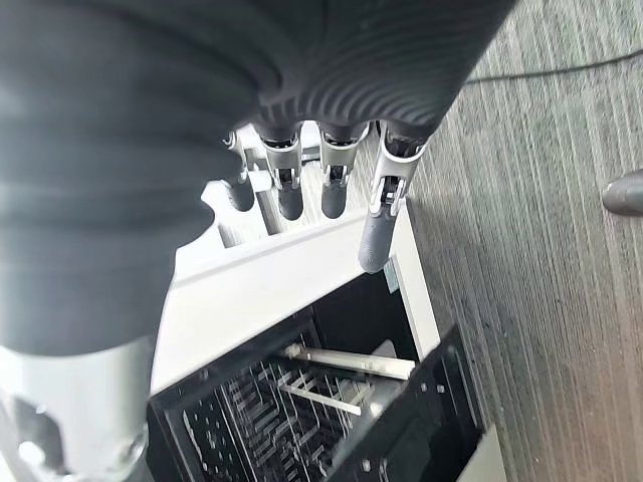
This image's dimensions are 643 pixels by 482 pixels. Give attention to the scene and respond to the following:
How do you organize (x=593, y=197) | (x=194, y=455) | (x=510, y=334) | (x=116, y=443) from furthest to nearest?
(x=510, y=334) > (x=593, y=197) > (x=194, y=455) > (x=116, y=443)

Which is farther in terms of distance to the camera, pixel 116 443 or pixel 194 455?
pixel 194 455

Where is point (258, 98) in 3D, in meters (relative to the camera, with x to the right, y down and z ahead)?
(-0.010, -0.033, 0.065)

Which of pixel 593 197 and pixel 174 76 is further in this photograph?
pixel 593 197

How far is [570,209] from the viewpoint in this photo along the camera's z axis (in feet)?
1.691

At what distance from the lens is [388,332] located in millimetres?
583

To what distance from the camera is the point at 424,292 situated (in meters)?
0.681

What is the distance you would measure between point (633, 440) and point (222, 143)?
0.848 metres

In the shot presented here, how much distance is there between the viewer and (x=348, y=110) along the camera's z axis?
79 millimetres

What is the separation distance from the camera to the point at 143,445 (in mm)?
73

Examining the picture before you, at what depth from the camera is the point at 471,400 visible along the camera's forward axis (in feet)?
1.013

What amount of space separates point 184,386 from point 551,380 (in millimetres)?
676

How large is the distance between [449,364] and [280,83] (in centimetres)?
29.7

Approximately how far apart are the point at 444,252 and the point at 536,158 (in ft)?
0.772

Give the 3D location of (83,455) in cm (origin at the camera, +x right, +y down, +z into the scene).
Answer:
(-4.3, 3.8, 6.1)

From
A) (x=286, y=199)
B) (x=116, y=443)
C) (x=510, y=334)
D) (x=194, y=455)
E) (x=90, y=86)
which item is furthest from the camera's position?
(x=510, y=334)

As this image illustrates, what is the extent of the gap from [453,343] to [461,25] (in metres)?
0.296

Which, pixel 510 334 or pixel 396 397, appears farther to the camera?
pixel 510 334

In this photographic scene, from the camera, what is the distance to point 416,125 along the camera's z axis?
91 millimetres

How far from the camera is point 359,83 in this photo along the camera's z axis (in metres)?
0.070

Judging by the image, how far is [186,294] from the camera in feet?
1.125

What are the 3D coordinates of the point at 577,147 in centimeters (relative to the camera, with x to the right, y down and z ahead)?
(41.6, -17.4, 48.4)

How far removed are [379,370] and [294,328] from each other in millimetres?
143
